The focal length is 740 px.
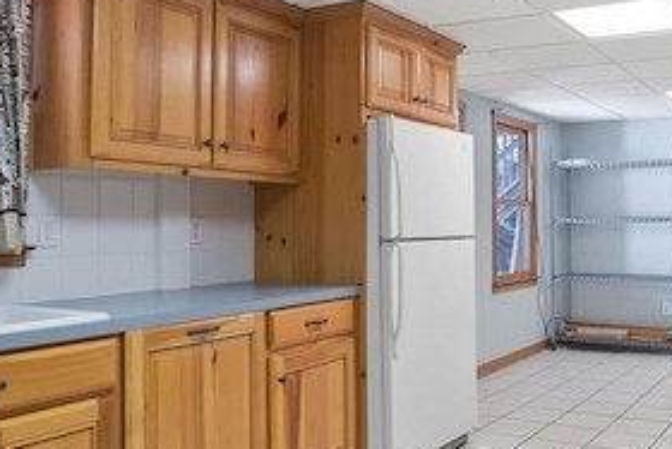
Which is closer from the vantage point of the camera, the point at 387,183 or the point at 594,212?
the point at 387,183

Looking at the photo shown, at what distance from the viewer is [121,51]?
291 centimetres

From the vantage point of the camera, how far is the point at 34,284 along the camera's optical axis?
2.94 metres

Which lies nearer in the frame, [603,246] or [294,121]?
[294,121]

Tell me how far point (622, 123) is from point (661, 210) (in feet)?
3.11

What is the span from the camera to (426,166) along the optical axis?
363 cm

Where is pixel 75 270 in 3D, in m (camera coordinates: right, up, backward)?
(-0.97, -0.17, -3.09)

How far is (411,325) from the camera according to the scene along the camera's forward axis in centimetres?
354

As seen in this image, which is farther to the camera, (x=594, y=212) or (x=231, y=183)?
(x=594, y=212)

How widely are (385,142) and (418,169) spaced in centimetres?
25

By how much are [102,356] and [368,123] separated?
5.28 feet

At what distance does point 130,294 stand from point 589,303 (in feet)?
16.8

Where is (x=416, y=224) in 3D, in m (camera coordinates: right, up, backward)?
(0.40, 0.00, -3.57)

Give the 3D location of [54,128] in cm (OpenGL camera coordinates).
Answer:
(-99, 35, -290)

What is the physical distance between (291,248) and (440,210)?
0.77 meters

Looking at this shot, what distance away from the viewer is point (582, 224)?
23.2ft

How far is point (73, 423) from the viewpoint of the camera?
240cm

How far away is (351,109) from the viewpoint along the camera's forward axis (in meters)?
3.53

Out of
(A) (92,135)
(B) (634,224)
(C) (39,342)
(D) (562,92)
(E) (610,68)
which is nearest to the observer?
(C) (39,342)

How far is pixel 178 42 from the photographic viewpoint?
312cm

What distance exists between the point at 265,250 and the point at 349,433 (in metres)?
1.01

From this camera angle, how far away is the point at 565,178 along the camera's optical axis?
7.21 metres

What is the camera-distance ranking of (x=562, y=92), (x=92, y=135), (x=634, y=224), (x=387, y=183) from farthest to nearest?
1. (x=634, y=224)
2. (x=562, y=92)
3. (x=387, y=183)
4. (x=92, y=135)
